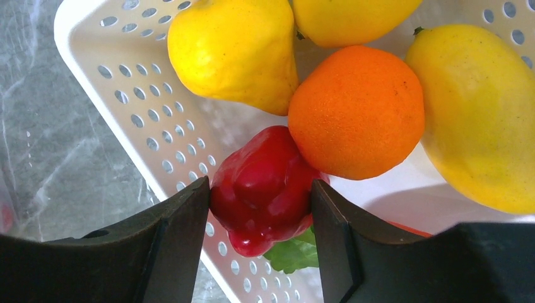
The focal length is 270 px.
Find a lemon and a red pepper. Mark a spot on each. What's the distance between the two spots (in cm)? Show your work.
Lemon: pixel (480, 113), depth ≈ 13.9 cm
Red pepper: pixel (265, 184), depth ≈ 13.4 cm
Offset across the image ≈ 11.5 cm
Depth offset = 13.9 - 13.4 = 0.5 cm
Distance = sqrt(offset across the image^2 + depth offset^2) = sqrt(11.5^2 + 0.5^2) = 11.5 cm
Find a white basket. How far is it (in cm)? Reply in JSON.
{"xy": [125, 82], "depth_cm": 15.2}
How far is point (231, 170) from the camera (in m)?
0.148
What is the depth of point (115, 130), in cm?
13.6
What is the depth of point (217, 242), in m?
0.163
